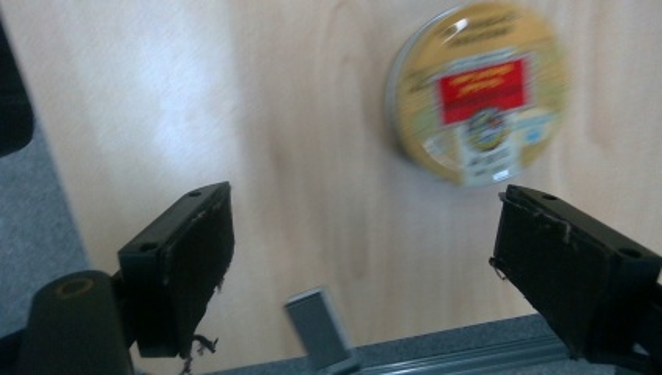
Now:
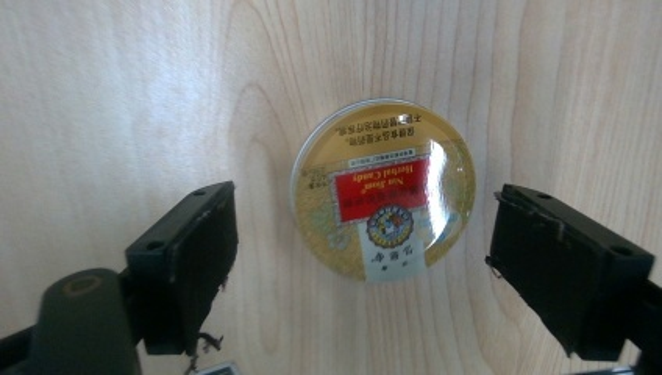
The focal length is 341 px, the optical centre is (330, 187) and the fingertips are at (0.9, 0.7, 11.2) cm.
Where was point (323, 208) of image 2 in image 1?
[426, 111]
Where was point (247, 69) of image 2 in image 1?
out of view
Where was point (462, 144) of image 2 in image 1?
[560, 41]
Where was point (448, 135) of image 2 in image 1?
[547, 32]
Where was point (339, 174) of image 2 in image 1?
[440, 76]
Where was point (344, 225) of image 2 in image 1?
[445, 128]
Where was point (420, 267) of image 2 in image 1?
[516, 170]
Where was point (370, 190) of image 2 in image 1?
[470, 91]
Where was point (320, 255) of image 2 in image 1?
[422, 160]
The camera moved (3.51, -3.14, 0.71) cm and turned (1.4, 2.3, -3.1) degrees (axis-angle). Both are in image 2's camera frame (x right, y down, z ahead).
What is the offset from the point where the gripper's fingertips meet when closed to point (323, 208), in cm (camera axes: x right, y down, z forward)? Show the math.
Match in image 1: (426, 111)
Lens distortion: small
Corrected for the turn = (426, 111) rotated by (-1.4, -2.3, 3.1) degrees = (415, 125)
Parallax in x = 415 − 323 = 92 px
Pixels from centre = 415 − 330 = 85 px
Depth = (focal length × move right − pixels from centre × move ahead) / parallax = (341 × 3.51 − 85 × 0.71) / 92 = (1196.91 − 60.35) / 92 = 1136.56 / 92 = 12.4 cm
Right of the camera = (x − centre x) × depth / focal length = (323 − 330) × 12.4 / 341 = -0.3 cm
Down from the camera = (y − centre y) × depth / focal length = (208 − 187) × 12.4 / 341 = 0.8 cm
Offset = (right, down, depth) − fingertips = (-0.3, 0.8, 12.4) − (0.9, 0.7, 11.2) = (-1.2, 0.1, 1.2) cm
Would the fingertips close on that exact spot? maybe
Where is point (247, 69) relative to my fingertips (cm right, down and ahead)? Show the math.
Match in image 1: out of view, so can't triangulate
Estimated depth ≈ 12.9 cm
Right of the camera = (x − centre x) × depth / focal length = (247 − 330) × 12.9 / 341 = -3.1 cm
Down from the camera = (y − centre y) × depth / focal length = (69 − 187) × 12.9 / 341 = -4.5 cm
Offset = (right, down, depth) − fingertips = (-3.1, -4.5, 12.9) − (0.9, 0.7, 11.2) = (-4.0, -5.2, 1.7) cm
Would the fingertips close on that exact spot? no
